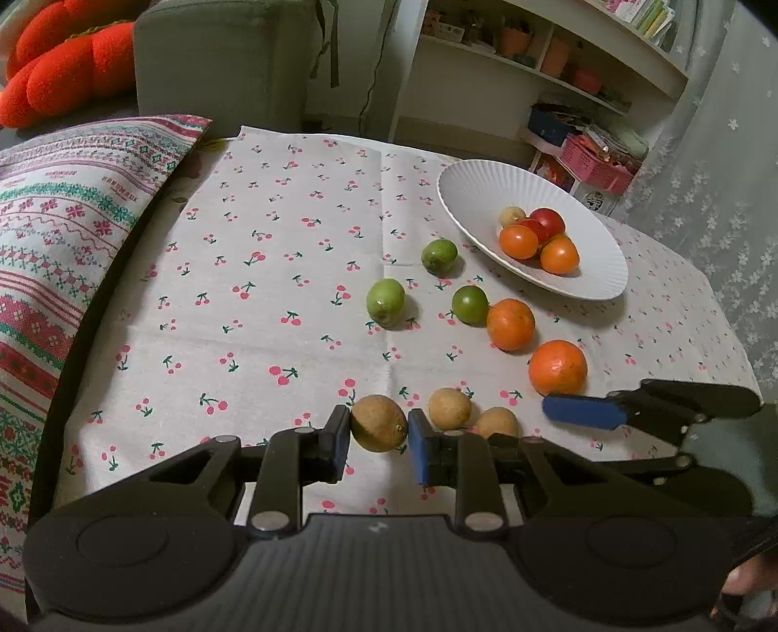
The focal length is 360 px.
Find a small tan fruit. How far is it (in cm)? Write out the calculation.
Pixel: (379, 426)
Endpoints: (378, 394), (380, 451)
Size in the image = sqrt((380 - 378)^2 + (451 - 394)^2) = 57 px
Physical size ≈ 2.4 cm
Distance from the camera = focal length * physical size / size in the image = 360 * 2.4 / 57 = 15.2 cm
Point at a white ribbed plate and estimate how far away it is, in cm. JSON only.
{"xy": [474, 189], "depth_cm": 34.5}
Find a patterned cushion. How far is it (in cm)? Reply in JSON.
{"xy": [90, 191], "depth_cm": 20.1}
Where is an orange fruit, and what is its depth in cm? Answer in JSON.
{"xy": [557, 363], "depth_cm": 22.0}
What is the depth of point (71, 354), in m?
0.168
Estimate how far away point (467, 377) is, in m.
0.239
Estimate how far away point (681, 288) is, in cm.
40.0
